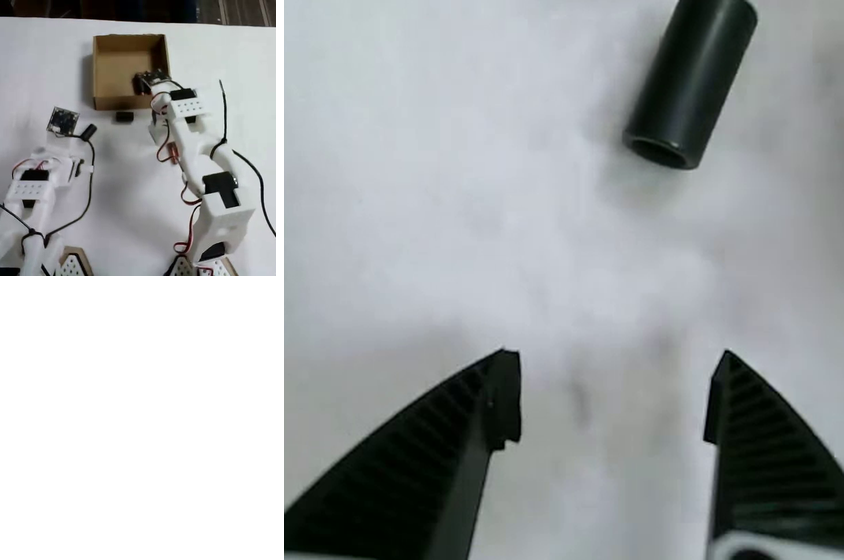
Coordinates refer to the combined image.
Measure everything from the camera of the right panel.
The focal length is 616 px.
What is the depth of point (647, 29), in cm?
14.8
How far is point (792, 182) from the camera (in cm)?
13.9
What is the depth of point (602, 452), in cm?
13.9
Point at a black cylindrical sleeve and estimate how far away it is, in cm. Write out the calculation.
Pixel: (689, 76)
Edges: (654, 60), (728, 91)
Size in the image = √((728 − 654)² + (91 − 60)²) = 80 px
Actual size ≈ 1.7 cm
Distance = focal length × actual size ÷ size in the image = 616 × 1.7 ÷ 80 = 13.1 cm
